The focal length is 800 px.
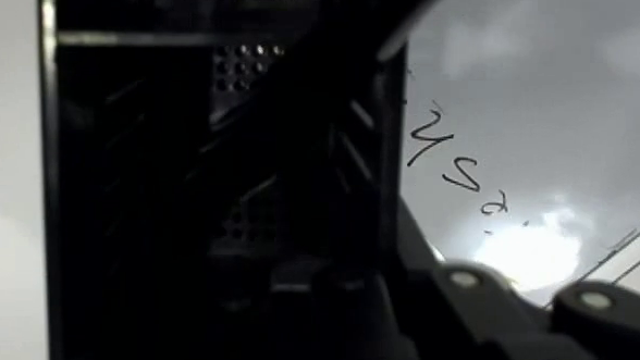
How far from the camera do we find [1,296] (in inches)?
17.02

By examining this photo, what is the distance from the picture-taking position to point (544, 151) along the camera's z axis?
43.5 cm

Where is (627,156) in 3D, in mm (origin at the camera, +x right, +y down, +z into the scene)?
(157, -13, 439)

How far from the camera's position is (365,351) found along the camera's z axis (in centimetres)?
10.4

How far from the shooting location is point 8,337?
1.433ft

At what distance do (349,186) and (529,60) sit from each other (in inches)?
11.68

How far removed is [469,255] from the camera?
442 millimetres

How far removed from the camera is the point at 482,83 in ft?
1.402

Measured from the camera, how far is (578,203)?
1.449 feet

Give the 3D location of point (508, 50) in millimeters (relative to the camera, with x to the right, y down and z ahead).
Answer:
(95, -67, 426)

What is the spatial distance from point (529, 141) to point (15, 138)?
0.897ft

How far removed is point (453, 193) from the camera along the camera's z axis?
436 millimetres

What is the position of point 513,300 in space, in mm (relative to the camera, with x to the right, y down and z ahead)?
(29, 19, 130)

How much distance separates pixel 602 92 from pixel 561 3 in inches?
2.00

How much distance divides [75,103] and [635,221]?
0.372 m

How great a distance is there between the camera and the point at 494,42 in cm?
42.5
